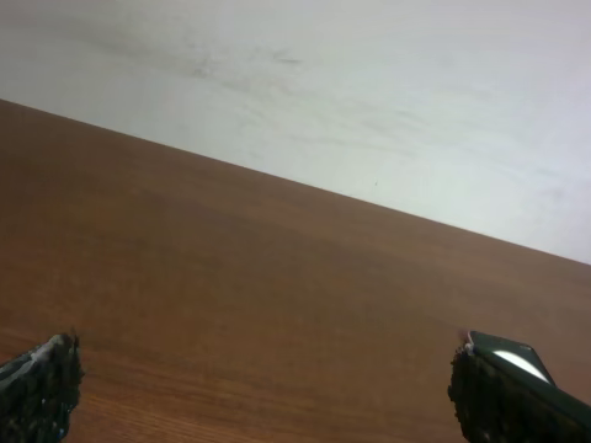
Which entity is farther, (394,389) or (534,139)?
(534,139)

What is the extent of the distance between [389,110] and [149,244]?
1.237 feet

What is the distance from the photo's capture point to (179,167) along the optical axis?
1.847 feet

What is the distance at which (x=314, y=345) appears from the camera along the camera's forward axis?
0.34 metres

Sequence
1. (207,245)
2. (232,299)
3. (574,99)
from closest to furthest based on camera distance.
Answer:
(232,299), (207,245), (574,99)

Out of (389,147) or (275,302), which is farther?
(389,147)

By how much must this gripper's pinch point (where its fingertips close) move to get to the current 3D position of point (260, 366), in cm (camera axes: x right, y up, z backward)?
(-2.2, -7.9, -21.5)

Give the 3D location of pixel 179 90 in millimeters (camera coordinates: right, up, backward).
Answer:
(-170, 191, -573)

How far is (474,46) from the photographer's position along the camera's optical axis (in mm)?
529

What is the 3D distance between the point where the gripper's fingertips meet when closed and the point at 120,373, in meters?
0.22

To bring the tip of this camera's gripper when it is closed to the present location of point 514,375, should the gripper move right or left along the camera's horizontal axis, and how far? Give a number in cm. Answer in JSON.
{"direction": "right", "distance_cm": 4.9}

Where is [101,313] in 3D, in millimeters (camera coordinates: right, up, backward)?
(-153, -73, -307)

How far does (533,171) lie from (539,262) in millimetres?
142

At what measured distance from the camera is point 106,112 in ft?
1.94

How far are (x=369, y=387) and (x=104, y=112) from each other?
53.4 cm

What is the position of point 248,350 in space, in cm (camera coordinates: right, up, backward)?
(-3.9, -10.3, -31.9)

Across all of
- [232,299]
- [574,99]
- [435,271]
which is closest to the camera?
[232,299]

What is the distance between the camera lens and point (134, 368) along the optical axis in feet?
0.90

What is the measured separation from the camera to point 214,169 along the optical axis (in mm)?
592

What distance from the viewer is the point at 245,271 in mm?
405

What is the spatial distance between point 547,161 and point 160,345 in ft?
1.92

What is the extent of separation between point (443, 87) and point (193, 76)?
0.35m

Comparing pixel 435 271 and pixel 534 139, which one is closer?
pixel 435 271

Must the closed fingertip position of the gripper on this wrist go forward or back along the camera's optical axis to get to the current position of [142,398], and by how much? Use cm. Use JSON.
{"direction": "forward", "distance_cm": 16.3}

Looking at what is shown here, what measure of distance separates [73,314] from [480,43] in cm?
55.8

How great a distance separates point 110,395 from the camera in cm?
25.2

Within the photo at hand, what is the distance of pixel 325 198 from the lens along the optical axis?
0.61 m
